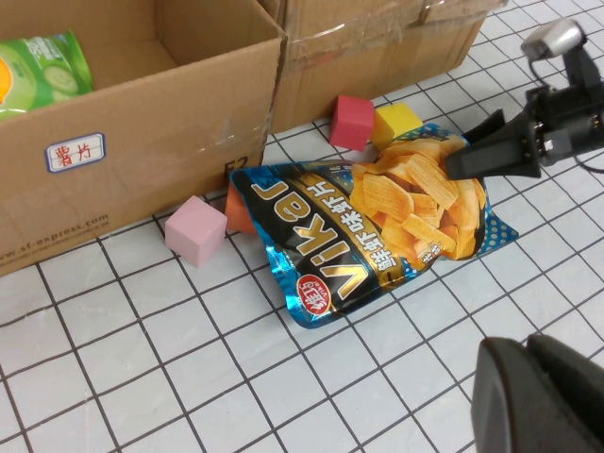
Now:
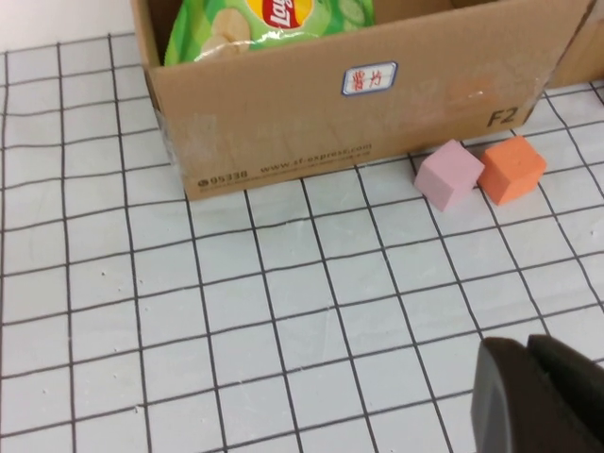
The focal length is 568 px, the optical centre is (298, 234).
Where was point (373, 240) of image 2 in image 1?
[127, 313]
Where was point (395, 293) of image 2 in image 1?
[159, 365]
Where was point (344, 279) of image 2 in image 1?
[101, 364]
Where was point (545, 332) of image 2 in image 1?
[308, 365]
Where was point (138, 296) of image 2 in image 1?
out of view
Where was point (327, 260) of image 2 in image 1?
[78, 348]
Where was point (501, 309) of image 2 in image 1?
[265, 353]
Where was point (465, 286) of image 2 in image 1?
[228, 339]
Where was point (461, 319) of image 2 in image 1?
[229, 373]
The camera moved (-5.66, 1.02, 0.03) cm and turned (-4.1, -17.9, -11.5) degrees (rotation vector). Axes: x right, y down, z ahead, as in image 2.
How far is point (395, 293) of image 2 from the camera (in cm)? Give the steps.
Match in image 1: (159, 365)
Lens distortion: small
Without the rotation = (159, 365) rotated by (4.1, 17.9, 11.5) degrees = (321, 308)
Disparity in x = 321 - 395 = -74 px
Pixels from centre = 321 - 298 = 23 px
Depth = (focal length * move right - pixels from centre * move ahead) / disparity = (568 * (-5.66) - 23 * 0.03) / (-74) = (-3214.88 - 0.69) / (-74) = -3215.57 / (-74) = 43.5 cm
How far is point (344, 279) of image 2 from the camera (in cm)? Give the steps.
Match in image 1: (101, 364)
Lens distortion: small
Without the rotation = (101, 364) rotated by (4.1, 17.9, 11.5) degrees = (270, 294)
Disparity in x = 270 - 344 = -74 px
Pixels from centre = 270 - 298 = -28 px
Depth = (focal length * move right - pixels from centre * move ahead) / disparity = (568 * (-5.66) - (-28) * 0.03) / (-74) = (-3214.88 - (-0.84)) / (-74) = -3214.04 / (-74) = 43.4 cm
